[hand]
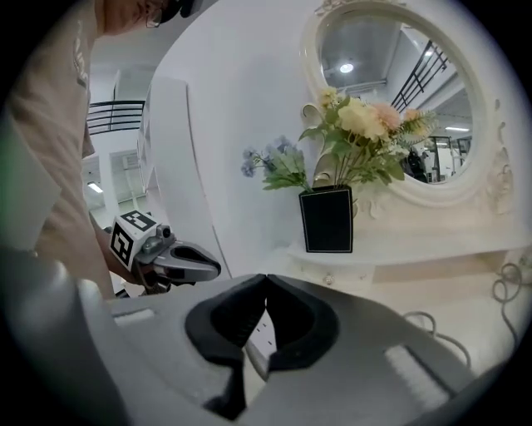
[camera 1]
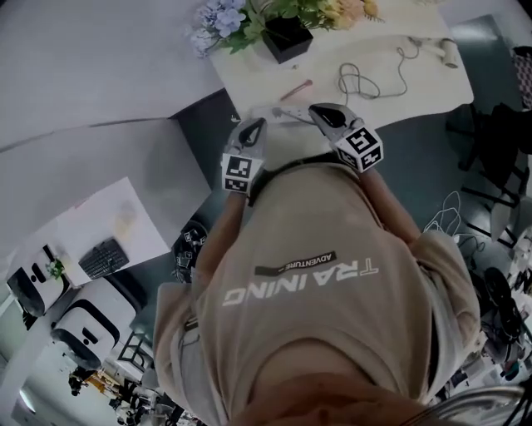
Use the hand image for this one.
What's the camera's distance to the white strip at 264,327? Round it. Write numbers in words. Eighteen centimetres
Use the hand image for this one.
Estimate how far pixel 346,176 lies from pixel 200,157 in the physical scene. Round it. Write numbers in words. Seventy-nine centimetres
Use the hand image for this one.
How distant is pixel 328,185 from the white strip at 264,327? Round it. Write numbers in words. Thirty-four centimetres
